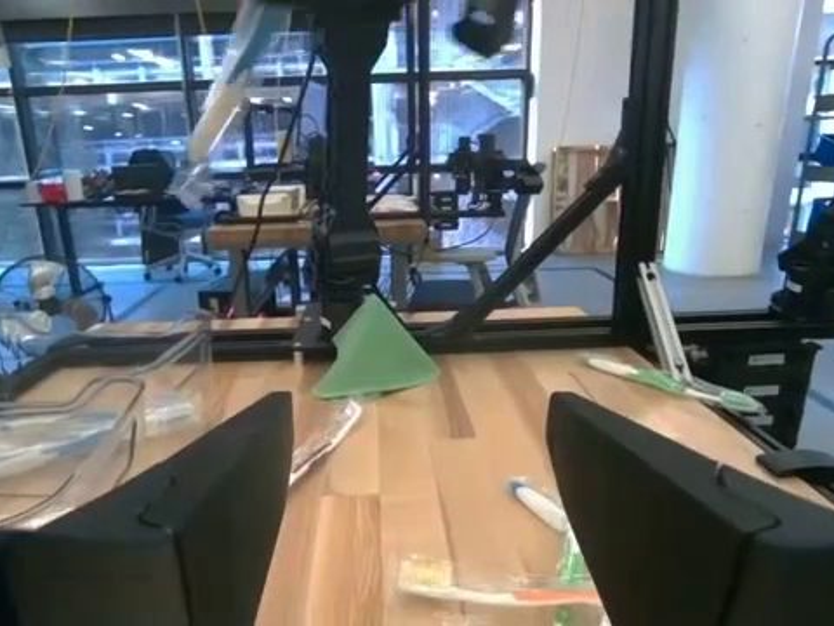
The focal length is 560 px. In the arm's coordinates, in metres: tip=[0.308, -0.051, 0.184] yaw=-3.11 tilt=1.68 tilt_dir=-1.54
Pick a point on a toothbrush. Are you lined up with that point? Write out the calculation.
Toothbrush: pixel (423, 574)
Spot straight below the gripper: below the image
Error right in the image ≈ 0.010 m
Error up in the image ≈ 0.192 m
Image right, in the arm's axes = (cos(yaw), sin(yaw)) = (cos(-3.11), sin(-3.11)) = (-1.000, -0.032)
Image up, in the arm's axes = (-sin(yaw), cos(yaw)) = (0.032, -1.000)
Move = error right · image right + error up · image up = 0.010 · (-1.000, -0.032) + 0.192 · (0.032, -1.000) = (-0.004, -0.192) m
New position = tip + move = (0.308, -0.051) + (-0.004, -0.192) = (0.304, -0.243) m
Distance to move = √((-0.004)² + (-0.192)²) = 0.192 m
Lined up (within 0.02 m)? 0.192 ≥ 0.02, so no
